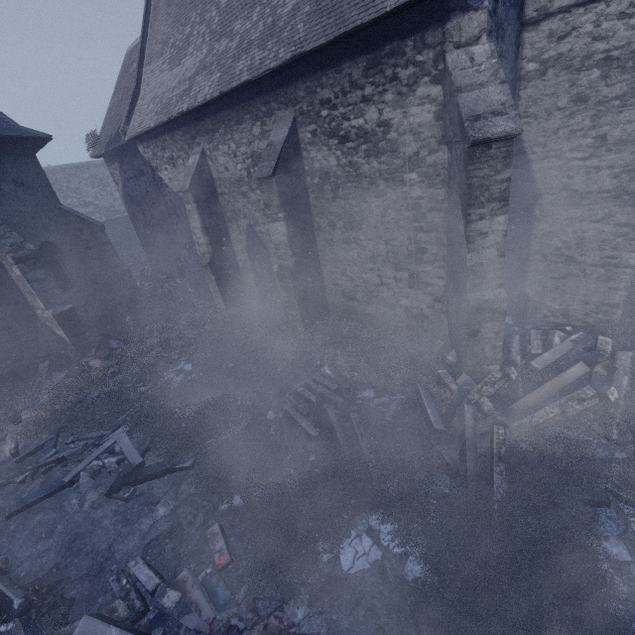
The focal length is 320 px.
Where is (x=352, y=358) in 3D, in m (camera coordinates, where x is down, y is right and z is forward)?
(1.03, 0.88, 7.96)

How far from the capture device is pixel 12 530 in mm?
5750

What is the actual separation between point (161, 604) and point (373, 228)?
25.3ft

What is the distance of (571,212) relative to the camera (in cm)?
715

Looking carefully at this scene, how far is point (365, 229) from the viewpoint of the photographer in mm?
7961

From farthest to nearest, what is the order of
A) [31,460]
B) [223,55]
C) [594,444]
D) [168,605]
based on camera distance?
1. [223,55]
2. [31,460]
3. [594,444]
4. [168,605]

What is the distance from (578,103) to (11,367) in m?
16.5

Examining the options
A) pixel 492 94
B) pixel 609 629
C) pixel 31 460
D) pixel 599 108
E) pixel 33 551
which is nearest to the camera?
pixel 609 629

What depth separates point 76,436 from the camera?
752 centimetres

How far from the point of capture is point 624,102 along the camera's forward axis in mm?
5918

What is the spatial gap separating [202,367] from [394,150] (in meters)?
7.65

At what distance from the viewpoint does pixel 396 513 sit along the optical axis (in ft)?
15.4

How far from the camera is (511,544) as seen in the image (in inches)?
156

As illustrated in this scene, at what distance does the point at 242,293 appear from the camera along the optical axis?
12.8 m

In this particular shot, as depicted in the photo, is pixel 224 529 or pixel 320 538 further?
pixel 224 529

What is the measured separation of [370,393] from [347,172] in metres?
5.20

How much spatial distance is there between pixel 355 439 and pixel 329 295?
493cm

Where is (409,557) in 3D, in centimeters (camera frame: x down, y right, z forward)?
(315, 120, 417)

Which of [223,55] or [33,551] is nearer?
[33,551]

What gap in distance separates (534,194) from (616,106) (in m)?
1.90

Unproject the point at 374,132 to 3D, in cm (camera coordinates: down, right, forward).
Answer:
(-392, 121, 672)

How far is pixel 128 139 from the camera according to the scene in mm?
12688

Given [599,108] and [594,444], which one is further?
[599,108]
